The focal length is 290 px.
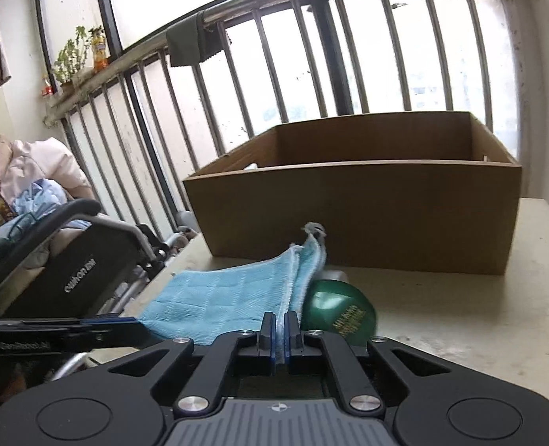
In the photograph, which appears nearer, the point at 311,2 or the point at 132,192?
the point at 311,2

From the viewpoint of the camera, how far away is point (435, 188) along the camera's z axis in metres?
0.228

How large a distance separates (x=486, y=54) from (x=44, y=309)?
1210 mm

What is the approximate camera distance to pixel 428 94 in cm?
72.2

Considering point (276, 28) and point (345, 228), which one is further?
point (276, 28)

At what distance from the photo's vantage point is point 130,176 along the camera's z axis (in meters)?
1.171

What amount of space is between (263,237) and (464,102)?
2.529ft

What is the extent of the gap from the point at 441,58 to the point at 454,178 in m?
0.690

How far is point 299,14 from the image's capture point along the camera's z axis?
693mm

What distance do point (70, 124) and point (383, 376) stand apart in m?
1.599

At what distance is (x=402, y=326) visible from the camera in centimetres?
22.2

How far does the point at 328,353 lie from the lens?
7.8cm

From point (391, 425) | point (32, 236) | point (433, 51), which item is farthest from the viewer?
point (433, 51)

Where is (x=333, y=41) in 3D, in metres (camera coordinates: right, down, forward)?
(0.168, -0.537, 0.733)

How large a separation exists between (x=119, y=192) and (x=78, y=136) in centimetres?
37.8

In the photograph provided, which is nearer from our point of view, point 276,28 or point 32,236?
point 32,236

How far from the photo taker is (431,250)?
25.8 cm

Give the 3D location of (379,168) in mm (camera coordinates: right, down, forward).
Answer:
(91, -49, 245)

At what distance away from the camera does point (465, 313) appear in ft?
0.691

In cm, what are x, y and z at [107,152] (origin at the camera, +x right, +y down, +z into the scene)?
(-74.5, -32.9, 114.1)

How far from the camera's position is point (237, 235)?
0.364 meters

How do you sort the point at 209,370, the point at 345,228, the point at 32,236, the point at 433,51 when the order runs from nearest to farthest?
the point at 209,370 < the point at 345,228 < the point at 32,236 < the point at 433,51

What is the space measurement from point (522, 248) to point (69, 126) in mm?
1679
